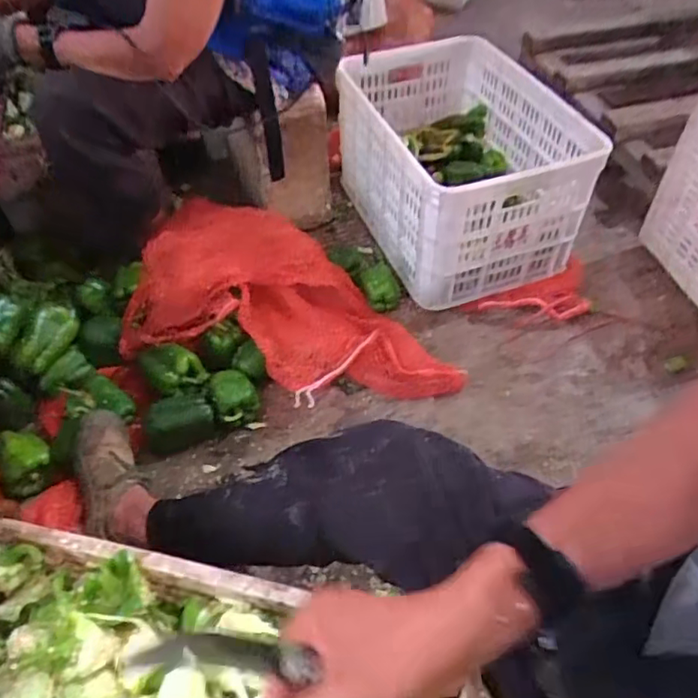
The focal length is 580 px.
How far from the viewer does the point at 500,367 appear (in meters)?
1.036

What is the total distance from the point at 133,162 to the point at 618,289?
0.939 meters

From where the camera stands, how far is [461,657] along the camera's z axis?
13.88 inches

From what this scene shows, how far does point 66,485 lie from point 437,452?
563mm

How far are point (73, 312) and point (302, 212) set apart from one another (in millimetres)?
525

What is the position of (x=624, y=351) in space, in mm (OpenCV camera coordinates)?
(500, 5, 1050)

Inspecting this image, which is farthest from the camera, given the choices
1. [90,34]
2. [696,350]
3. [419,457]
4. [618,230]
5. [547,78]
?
[547,78]

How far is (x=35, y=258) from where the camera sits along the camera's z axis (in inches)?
49.66

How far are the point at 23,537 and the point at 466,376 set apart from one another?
705mm

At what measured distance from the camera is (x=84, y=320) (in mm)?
1062

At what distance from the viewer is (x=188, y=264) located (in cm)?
105.0

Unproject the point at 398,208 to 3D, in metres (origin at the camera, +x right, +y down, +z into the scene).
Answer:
(0.094, -0.266, 1.092)

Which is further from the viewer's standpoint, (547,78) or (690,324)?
(547,78)

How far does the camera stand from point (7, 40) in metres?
0.917

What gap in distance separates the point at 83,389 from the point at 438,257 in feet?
2.166

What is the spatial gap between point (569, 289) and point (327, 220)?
0.544 meters

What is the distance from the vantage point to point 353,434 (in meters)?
0.586

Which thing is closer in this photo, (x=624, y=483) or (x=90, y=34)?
(x=624, y=483)

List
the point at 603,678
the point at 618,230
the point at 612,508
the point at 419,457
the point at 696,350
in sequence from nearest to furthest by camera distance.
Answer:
1. the point at 612,508
2. the point at 603,678
3. the point at 419,457
4. the point at 696,350
5. the point at 618,230

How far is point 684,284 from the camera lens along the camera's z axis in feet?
3.582

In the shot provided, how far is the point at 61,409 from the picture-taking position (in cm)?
97.7

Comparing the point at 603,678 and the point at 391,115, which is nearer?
the point at 603,678

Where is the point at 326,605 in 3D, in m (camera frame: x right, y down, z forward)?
(-0.015, 0.173, 0.389)
